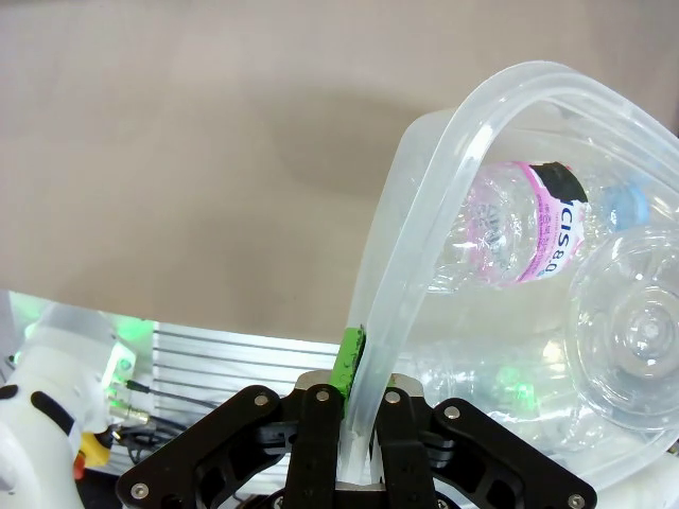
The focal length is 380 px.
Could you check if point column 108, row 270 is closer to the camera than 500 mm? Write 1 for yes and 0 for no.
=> 1
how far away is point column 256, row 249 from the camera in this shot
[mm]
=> 329
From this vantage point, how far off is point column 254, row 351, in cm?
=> 54.2
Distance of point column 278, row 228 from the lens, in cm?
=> 32.6
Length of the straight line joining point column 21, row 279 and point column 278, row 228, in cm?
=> 26.9
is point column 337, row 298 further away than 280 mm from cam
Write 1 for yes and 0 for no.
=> 1
